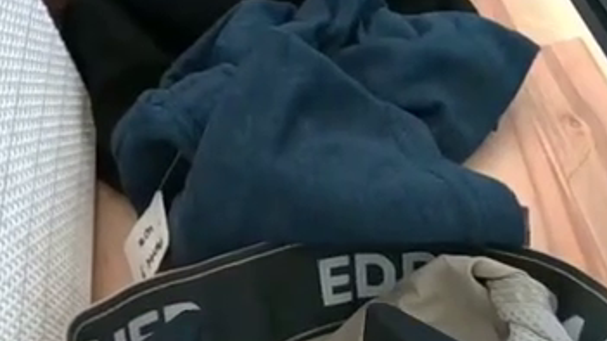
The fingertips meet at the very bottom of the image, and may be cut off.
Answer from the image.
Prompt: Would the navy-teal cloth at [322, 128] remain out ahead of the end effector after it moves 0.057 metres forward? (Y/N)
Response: Y

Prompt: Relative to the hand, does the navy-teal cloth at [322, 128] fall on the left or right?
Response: Right.

